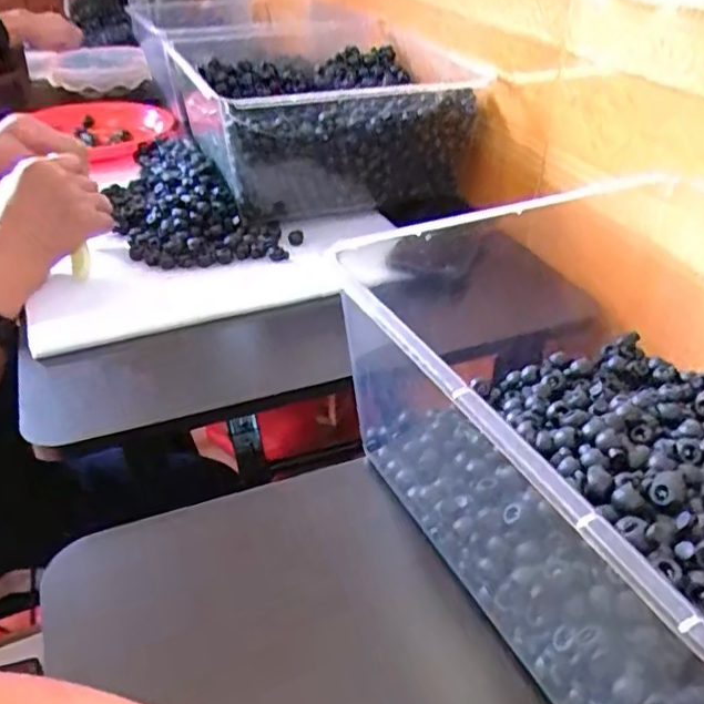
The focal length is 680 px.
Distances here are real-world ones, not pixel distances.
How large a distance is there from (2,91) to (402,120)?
1.011 m

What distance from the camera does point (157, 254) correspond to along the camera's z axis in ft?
2.175

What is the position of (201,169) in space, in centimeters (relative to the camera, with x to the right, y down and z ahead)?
(-16.5, -20.1, 75.1)

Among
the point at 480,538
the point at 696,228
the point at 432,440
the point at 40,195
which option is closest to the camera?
the point at 480,538

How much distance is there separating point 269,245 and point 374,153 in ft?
0.516

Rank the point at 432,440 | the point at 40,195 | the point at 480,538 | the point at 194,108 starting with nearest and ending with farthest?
the point at 480,538, the point at 432,440, the point at 40,195, the point at 194,108

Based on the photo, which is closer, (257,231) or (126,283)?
(126,283)

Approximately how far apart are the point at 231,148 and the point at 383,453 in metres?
0.403

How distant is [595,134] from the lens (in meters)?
0.624

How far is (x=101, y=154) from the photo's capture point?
2.991 feet

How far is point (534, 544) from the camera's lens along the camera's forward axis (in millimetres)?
336

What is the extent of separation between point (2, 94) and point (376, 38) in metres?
0.791

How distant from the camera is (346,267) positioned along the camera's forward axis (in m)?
0.628

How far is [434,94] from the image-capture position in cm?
73.0

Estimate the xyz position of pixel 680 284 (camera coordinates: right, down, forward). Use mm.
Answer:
(256, -53, 534)

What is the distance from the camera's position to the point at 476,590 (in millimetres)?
371

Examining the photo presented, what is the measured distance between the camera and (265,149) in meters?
0.726

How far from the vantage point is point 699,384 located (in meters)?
0.489

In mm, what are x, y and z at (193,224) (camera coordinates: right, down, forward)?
(-159, -127, 684)

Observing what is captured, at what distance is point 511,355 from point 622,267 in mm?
116

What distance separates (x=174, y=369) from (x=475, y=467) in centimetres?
29.7

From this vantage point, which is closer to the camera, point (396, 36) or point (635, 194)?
point (635, 194)

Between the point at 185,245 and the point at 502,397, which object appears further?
the point at 185,245
